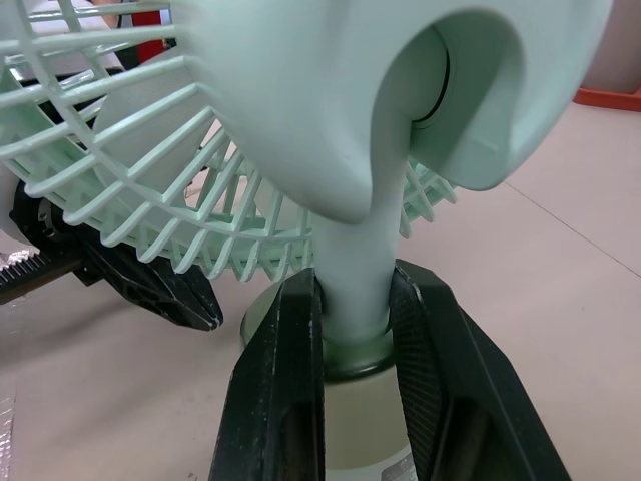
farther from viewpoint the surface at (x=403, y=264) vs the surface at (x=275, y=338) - The surface at (x=403, y=264).
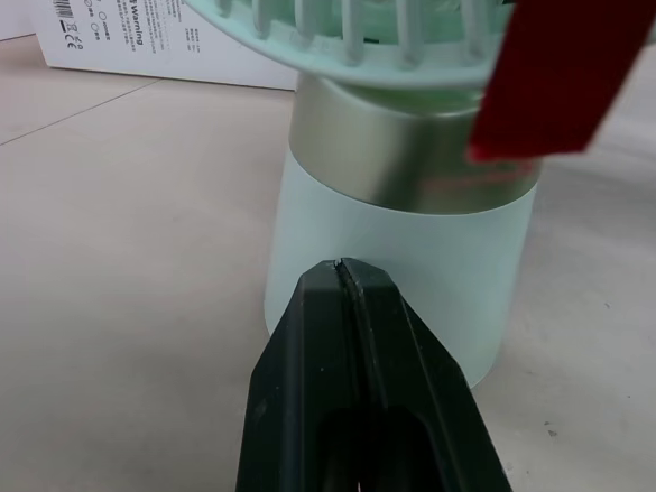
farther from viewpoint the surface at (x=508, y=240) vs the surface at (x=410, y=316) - The surface at (x=508, y=240).
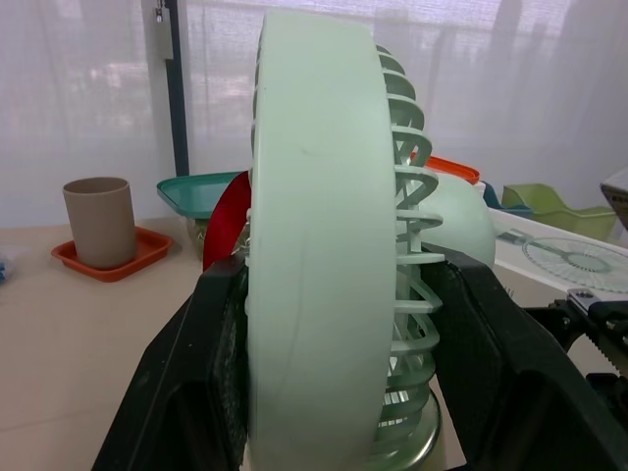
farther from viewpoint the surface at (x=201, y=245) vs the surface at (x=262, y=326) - The surface at (x=201, y=245).
